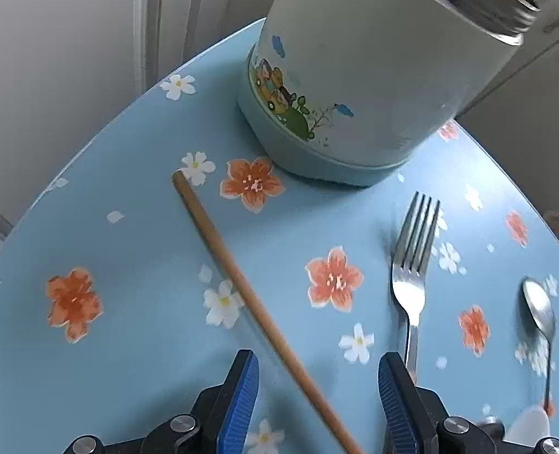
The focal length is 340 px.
Determine whether the blue flowered table at (101, 362) is located at a distance greater than 240 millimetres from the camera.
no
From the camera's viewpoint, is the wooden chopstick at (238, 278) closer in than the white jar at (377, 58)?
no
distance from camera to point (383, 378)?
106 millimetres
Tell me the distance from the viewpoint to point (544, 349).
192 millimetres
What's the range from the camera to point (303, 306)?
152 millimetres
Which sits in front relative to the camera, point (124, 429) or point (389, 195)?
point (124, 429)
Say the depth of point (181, 438).
68 millimetres
How far is it from the blue flowered table at (101, 362) over to the wooden chopstick at (238, 278)?
71 millimetres
